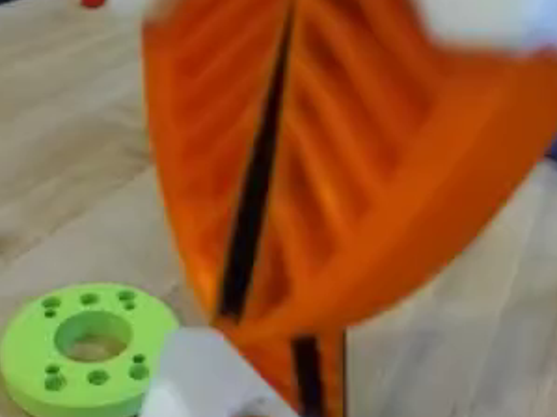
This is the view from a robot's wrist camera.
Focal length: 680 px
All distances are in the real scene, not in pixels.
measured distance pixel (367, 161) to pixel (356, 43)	0.8 in
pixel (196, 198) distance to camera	5.5 in
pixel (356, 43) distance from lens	4.4 in
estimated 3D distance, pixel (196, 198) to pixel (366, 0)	2.1 in
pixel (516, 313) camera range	17.5 in
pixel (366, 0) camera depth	4.3 in
